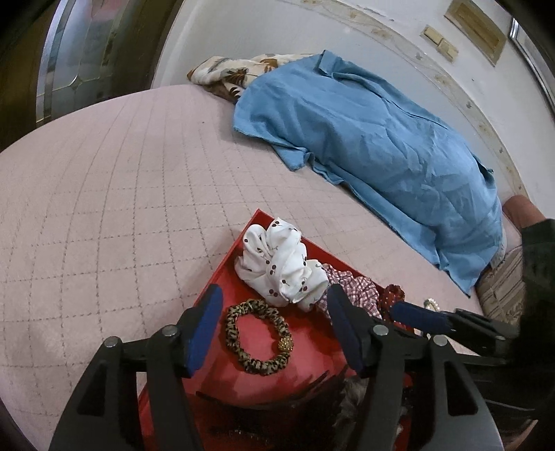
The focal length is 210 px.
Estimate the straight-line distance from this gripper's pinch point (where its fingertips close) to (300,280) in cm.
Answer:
3.2

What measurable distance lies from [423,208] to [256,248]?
51.4 cm

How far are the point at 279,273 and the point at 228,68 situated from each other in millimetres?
612

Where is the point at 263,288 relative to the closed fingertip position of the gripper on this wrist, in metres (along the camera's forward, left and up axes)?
(0.038, 0.010, -0.011)

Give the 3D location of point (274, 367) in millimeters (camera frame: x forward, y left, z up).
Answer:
(134, 1, -100)

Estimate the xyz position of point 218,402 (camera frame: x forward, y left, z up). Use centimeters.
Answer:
(9.9, 3.7, -10.8)

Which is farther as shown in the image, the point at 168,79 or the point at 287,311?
the point at 168,79

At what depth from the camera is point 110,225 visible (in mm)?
153

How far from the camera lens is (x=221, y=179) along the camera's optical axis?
28.1cm

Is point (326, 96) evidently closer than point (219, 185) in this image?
No

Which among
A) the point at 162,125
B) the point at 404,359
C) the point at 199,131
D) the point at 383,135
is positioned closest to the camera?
the point at 404,359

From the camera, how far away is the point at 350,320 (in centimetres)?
8.1

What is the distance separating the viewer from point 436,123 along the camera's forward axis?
20.52 inches

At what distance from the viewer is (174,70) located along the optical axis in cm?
71.3

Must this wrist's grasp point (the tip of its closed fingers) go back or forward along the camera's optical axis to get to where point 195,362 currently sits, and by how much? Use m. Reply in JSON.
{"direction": "back", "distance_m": 0.064}

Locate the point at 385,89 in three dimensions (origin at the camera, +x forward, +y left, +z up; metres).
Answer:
(0.565, -0.393, 0.513)

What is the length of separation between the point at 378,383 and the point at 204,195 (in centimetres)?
24.5

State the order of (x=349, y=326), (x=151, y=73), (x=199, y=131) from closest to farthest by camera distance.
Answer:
(x=349, y=326) < (x=199, y=131) < (x=151, y=73)

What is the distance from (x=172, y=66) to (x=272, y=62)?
1.866ft

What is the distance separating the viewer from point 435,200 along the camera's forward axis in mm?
450

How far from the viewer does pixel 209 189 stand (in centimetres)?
25.4

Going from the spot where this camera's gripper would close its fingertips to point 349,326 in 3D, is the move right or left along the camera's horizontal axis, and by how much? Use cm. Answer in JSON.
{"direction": "right", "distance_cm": 3.1}

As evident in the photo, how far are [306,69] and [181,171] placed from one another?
0.547m

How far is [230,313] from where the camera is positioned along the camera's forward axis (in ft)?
0.490

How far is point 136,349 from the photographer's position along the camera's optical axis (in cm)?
6.3

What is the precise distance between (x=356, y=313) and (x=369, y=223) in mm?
376

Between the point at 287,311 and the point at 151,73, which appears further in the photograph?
the point at 151,73
